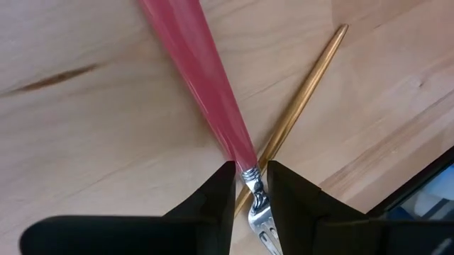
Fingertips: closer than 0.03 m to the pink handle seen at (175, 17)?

no

